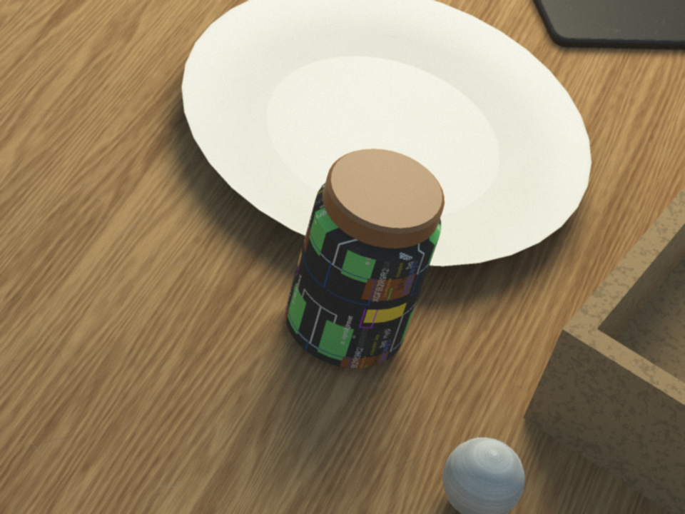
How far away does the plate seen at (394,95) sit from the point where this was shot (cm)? The camera is 112.6 cm from the plate seen at (394,95).
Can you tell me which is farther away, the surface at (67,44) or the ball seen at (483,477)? That would be the surface at (67,44).
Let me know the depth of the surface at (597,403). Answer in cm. The camera is 91.9 cm from the surface at (597,403).
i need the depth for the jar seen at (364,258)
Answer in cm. That's 88.8 cm.
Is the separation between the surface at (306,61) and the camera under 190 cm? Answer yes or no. yes
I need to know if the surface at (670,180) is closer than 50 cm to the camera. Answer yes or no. no
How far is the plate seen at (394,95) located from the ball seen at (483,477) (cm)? I get 33.8 cm.
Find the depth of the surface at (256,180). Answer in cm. It's 102.5 cm away.
